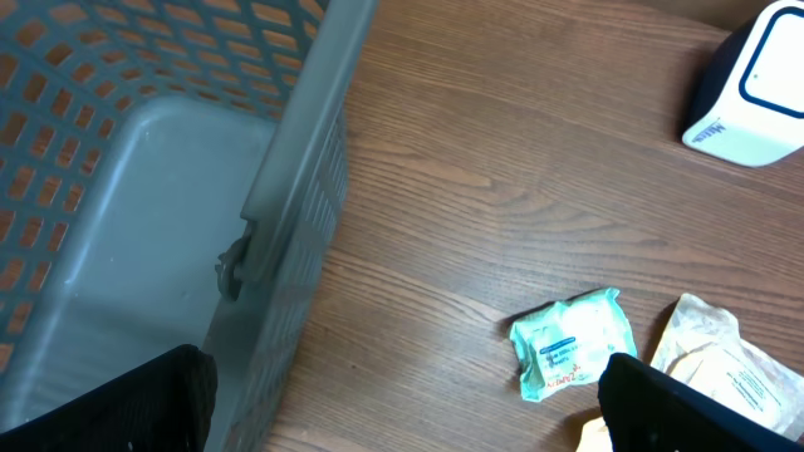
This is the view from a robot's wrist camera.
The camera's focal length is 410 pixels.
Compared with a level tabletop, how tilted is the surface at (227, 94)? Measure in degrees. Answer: Approximately 86°
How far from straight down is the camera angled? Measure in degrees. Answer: Approximately 10°
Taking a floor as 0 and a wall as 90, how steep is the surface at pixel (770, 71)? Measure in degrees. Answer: Approximately 18°
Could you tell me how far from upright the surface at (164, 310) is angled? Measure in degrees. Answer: Approximately 89°
